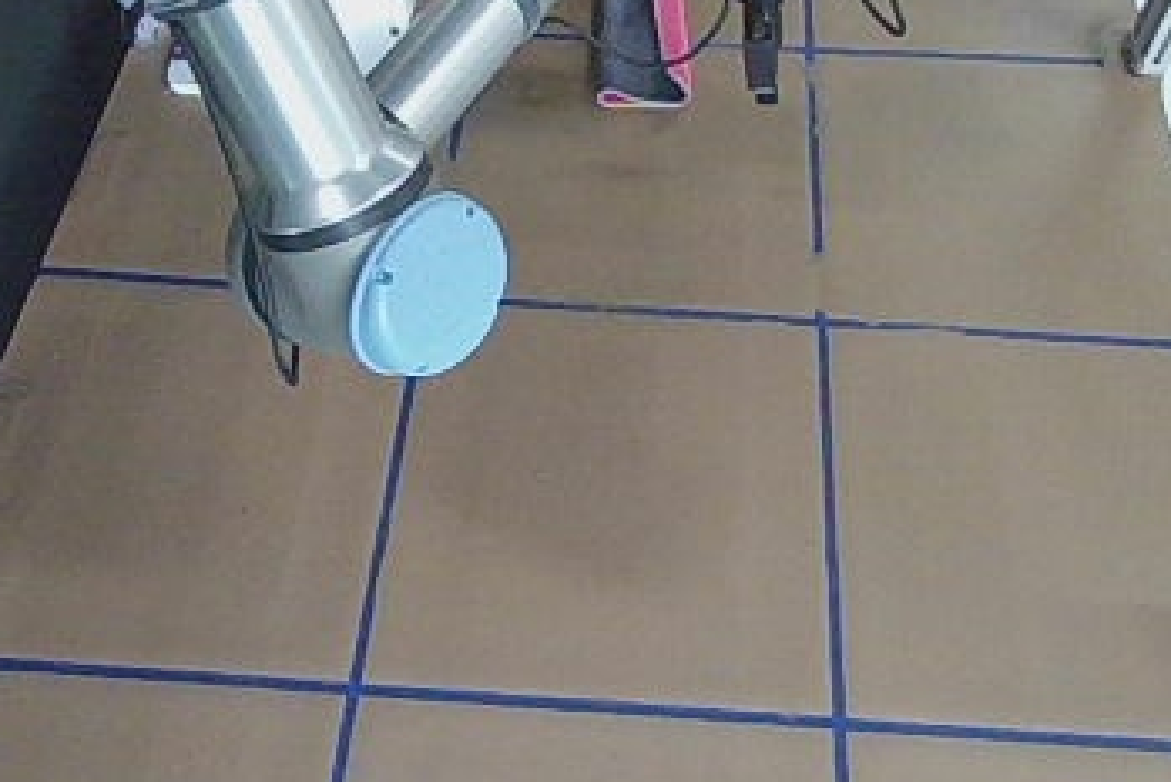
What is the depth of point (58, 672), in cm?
103.2
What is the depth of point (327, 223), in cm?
72.5
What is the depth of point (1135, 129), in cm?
139.5
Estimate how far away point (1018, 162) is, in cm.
136.5
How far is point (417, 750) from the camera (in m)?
0.996
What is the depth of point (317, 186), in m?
0.729
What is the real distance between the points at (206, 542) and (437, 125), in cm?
43.8
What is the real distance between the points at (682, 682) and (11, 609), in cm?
57.6
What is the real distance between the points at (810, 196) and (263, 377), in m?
0.603
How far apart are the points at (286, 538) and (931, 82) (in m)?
0.890
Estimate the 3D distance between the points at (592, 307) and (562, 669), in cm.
37.8
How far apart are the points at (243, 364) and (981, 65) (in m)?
0.904
